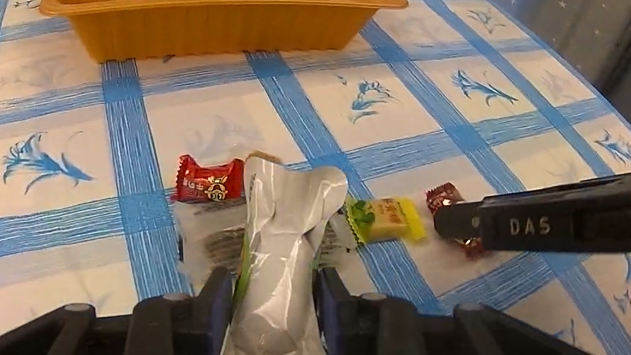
Q: If the image were rotated 180 degrees in its own plane, which side of the red candy near x=207, y=182 would the yellow-green candy near x=385, y=218 be on, left or right?
A: left
Q: Rotating the image by a full turn, which half holds the red candy near x=207, y=182, left or right?
A: left
Q: Which of the silver snack pouch or the yellow-green candy near x=385, y=218 could a straight wire from the camera reach only using the longer length?
A: the yellow-green candy
